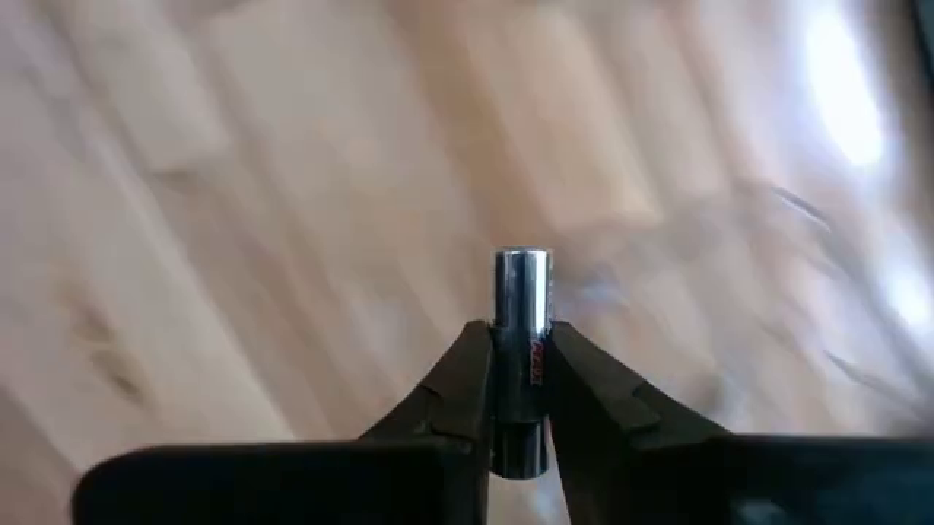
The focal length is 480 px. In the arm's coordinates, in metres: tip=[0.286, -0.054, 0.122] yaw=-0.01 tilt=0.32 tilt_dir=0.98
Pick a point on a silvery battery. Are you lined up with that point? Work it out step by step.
Silvery battery: at (523, 314)
Where the gripper would land: (449, 274)
Error right in the image ≈ -0.003 m
Error up in the image ≈ 0.009 m, ignoring height (the point only appears below the landing spot because of the viewpoint)
Image right, in the arm's axes = (cos(yaw), sin(yaw)) = (cos(-0.01), sin(-0.01)) = (1.000, -0.010)
Image up, in the arm's axes = (-sin(yaw), cos(yaw)) = (0.010, 1.000)
Move = error right × image right + error up × image up = -0.003 × (1.000, -0.010) + 0.009 × (0.010, 1.000) = (-0.003, 0.009) m
New position = tip + move = (0.286, -0.054) + (-0.003, 0.009) = (0.283, -0.045) m
Length of the move = √((-0.003)² + 0.009²) = 0.009 m
Lined up (within 0.02 m)? 0.009 < 0.02, so yes
